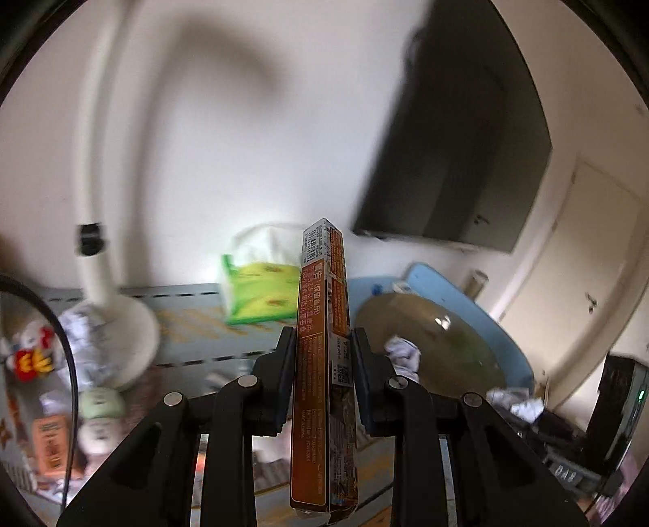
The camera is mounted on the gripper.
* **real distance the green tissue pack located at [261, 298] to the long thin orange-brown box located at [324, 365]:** 24.1 centimeters.
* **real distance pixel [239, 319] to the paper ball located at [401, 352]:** 22.7 centimeters.
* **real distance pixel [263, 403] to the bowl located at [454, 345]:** 41.9 centimeters.
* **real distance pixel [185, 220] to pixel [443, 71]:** 41.2 centimeters.
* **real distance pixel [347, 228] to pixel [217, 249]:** 23.0 centimeters.
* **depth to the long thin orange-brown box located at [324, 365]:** 9.1 centimeters.
